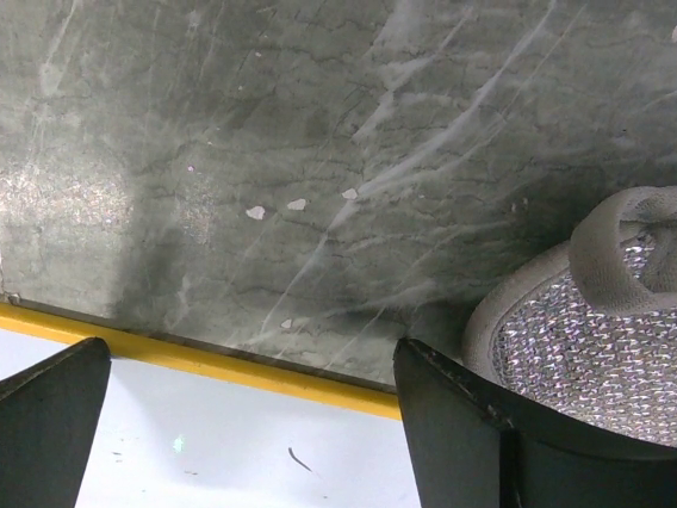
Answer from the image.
Q: Tell me how far the end effector's fingertips are from the grey woven cloth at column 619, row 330.
A) 62.9 centimeters B) 18.0 centimeters C) 9.7 centimeters D) 33.7 centimeters
A: C
